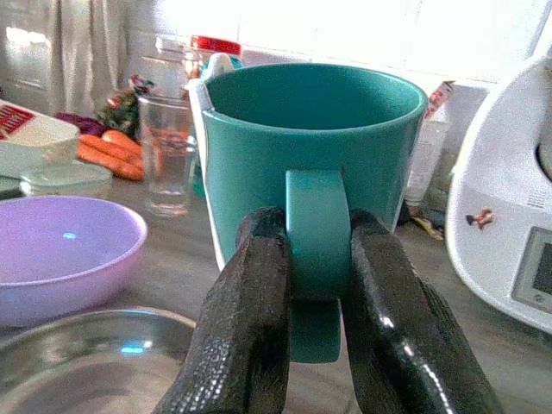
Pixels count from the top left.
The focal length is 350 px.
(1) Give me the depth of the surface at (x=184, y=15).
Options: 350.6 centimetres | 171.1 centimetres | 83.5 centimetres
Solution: 83.5 centimetres
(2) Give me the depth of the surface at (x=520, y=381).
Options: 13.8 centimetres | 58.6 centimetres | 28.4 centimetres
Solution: 28.4 centimetres
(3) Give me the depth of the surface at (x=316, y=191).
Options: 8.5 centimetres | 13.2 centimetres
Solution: 8.5 centimetres
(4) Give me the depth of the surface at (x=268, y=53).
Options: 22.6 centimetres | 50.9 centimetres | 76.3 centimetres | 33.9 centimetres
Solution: 76.3 centimetres
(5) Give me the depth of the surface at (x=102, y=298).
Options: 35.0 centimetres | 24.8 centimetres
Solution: 24.8 centimetres
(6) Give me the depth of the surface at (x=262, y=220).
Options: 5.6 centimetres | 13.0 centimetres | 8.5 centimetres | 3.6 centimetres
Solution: 8.5 centimetres
